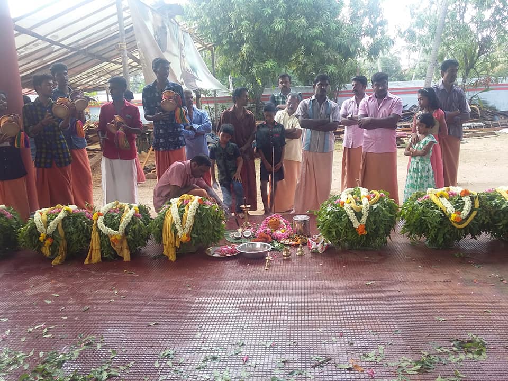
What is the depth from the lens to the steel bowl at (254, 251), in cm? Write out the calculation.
Opposite edges: (236, 249), (271, 249)
Real size parallel to the image plane ≈ 34.0 cm
Size in the image = 271 - 236 = 35 px
Focal length ≈ 410 px
Distance = focal length · real size / size in the image = 410 · 34.0 / 35 = 398.3 cm
